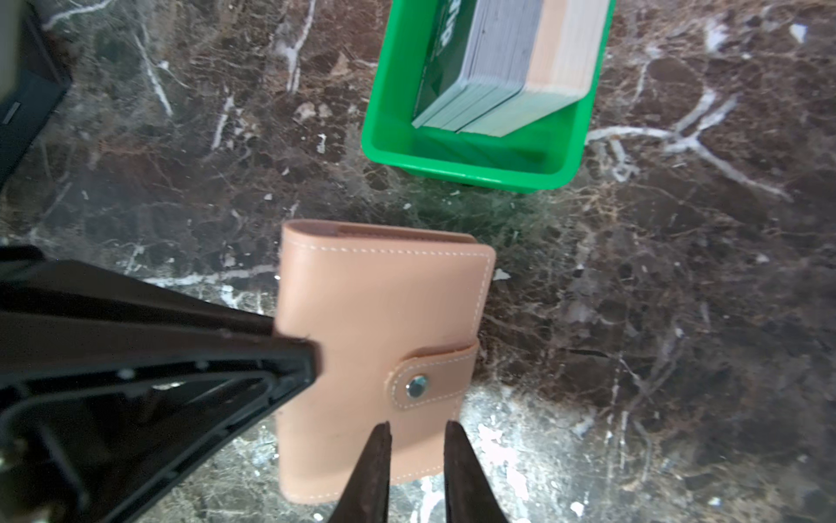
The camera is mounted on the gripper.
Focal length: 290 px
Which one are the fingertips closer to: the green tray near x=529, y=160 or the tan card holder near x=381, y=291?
The tan card holder.

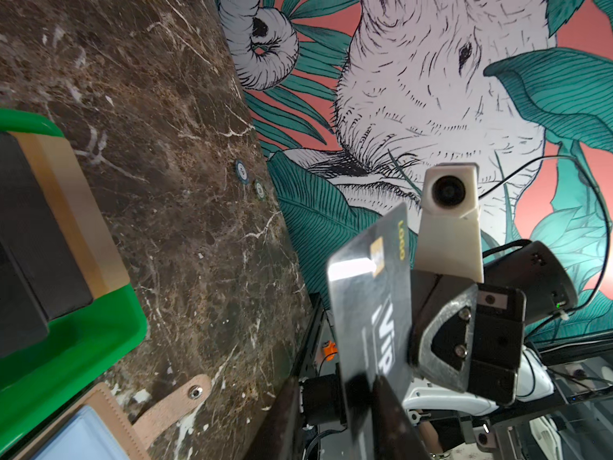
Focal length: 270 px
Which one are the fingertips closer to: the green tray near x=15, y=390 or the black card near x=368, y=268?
The black card.

